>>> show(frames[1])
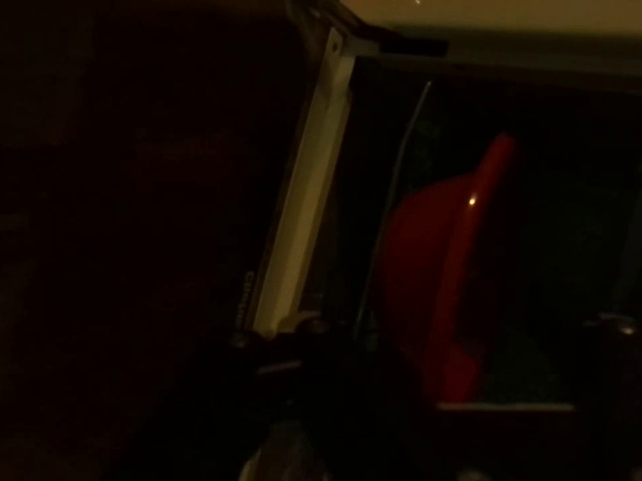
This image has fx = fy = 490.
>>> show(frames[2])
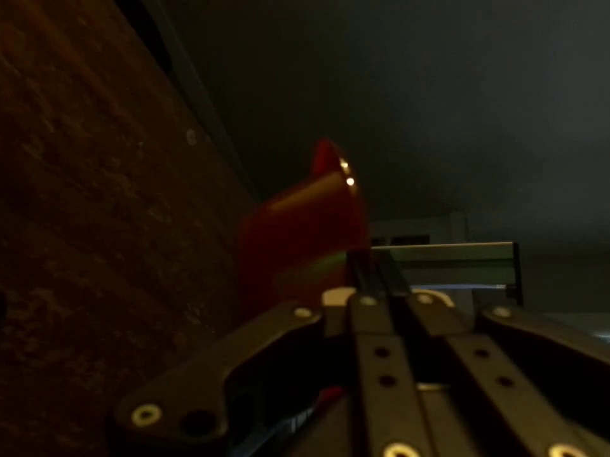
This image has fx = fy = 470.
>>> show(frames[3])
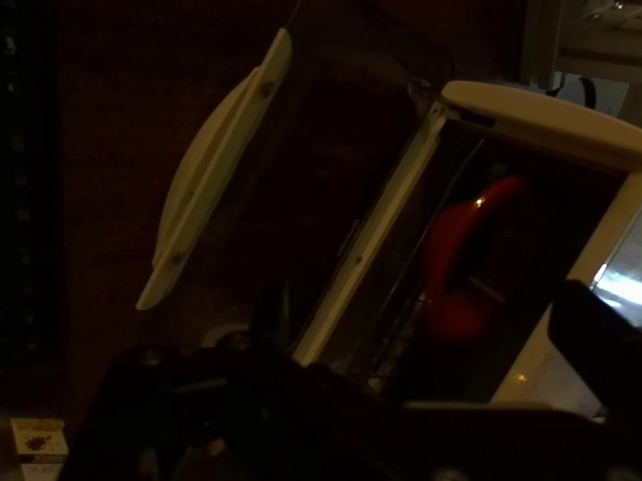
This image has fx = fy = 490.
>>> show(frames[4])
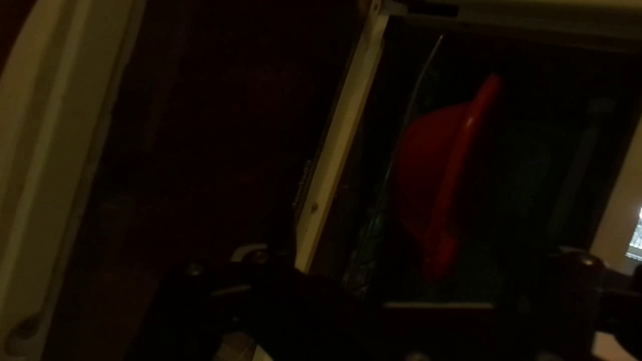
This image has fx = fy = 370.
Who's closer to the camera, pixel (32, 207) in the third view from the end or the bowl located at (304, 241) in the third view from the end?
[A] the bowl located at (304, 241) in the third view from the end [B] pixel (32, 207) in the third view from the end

[A] the bowl located at (304, 241) in the third view from the end

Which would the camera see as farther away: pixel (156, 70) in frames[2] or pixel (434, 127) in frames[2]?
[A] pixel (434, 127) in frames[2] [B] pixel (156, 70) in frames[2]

[A] pixel (434, 127) in frames[2]

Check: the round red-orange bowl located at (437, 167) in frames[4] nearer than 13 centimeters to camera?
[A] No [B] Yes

[A] No

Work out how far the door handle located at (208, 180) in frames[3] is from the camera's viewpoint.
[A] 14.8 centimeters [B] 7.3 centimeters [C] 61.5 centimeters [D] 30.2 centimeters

[D] 30.2 centimeters

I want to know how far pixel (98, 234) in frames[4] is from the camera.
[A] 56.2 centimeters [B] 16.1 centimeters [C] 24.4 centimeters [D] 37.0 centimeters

[B] 16.1 centimeters

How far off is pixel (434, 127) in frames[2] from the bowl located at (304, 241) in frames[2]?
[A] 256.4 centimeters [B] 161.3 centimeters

[B] 161.3 centimeters

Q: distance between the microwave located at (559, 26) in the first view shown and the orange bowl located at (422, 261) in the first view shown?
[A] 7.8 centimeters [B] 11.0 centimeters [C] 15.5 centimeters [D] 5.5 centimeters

[B] 11.0 centimeters

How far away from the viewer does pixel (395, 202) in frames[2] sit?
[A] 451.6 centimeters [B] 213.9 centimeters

[B] 213.9 centimeters

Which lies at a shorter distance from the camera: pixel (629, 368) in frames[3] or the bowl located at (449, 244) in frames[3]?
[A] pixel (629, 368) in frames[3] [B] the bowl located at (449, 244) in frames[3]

[A] pixel (629, 368) in frames[3]

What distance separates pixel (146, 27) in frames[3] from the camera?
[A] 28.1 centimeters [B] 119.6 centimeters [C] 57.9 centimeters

[A] 28.1 centimeters

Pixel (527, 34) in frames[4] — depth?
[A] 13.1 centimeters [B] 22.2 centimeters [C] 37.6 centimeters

[B] 22.2 centimeters

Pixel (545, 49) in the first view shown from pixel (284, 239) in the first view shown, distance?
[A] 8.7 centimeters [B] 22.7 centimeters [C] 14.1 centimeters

[C] 14.1 centimeters

